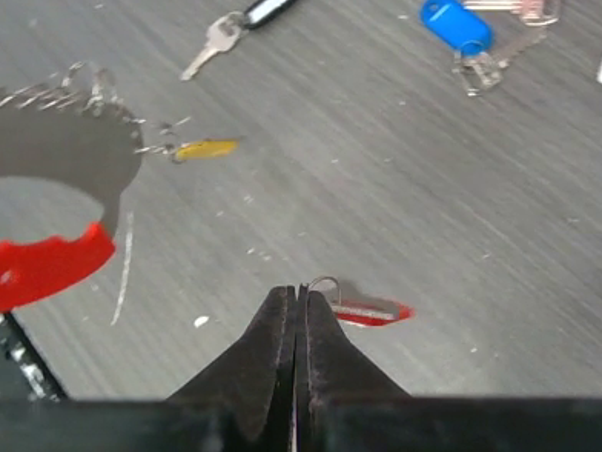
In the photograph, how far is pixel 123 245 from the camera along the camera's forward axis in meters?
0.43

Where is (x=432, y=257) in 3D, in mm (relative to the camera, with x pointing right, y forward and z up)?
(74, 339, -18)

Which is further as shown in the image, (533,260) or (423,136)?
(423,136)

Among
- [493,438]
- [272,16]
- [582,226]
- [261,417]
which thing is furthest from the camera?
[272,16]

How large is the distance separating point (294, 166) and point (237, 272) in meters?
0.08

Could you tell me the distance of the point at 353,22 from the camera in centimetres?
37.7

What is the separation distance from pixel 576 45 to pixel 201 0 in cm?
25.1

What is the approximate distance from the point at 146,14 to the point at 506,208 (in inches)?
11.61

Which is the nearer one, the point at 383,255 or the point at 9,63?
the point at 383,255

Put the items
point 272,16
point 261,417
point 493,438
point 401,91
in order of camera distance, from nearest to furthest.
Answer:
point 493,438 → point 261,417 → point 401,91 → point 272,16

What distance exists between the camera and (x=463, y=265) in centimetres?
33.2

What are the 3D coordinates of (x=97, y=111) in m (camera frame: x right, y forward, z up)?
(-0.086, 0.256, 0.049)

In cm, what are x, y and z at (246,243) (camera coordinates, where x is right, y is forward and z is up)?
(-3.5, 38.8, -1.1)

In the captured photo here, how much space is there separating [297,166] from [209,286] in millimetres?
97

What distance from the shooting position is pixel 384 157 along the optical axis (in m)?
0.36

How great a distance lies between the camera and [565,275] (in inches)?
12.19

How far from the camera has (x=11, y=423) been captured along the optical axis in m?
0.03

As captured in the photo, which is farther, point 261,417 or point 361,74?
point 361,74

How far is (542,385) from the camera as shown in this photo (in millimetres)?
308

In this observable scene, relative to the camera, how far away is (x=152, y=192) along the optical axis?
16.64 inches

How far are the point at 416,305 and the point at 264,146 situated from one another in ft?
0.46

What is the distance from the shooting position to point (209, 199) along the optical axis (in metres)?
0.40

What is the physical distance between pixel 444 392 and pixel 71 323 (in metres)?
0.27
